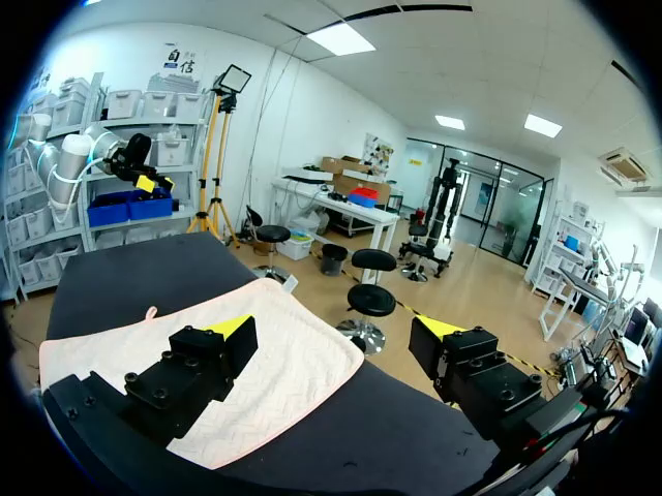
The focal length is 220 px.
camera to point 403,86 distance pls Estimated at 2.38m.
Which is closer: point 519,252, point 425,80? Point 425,80 is nearer the lens.
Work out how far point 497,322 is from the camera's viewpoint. It's roughly 1.65m from the lens.
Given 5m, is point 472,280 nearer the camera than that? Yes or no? yes
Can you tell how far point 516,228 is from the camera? Looks like 3.25m.
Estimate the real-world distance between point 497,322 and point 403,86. Roughly 3.19m in a straight line.
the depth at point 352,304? I'd say 1.24m.
